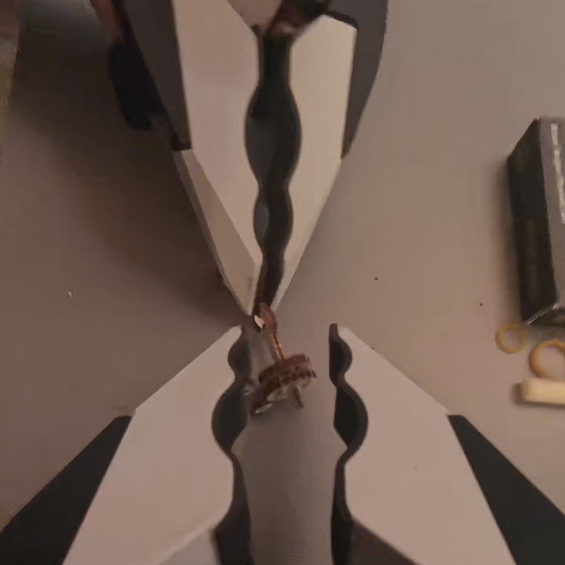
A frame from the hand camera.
In this picture, how far from the camera is the point at (475, 182)?
Roughly 223 millimetres

Say whether the point at (439, 162) sits closer to the lens than the point at (178, 157) does.
No

Give me the range from the camera to the point at (440, 256).
Roughly 204 millimetres

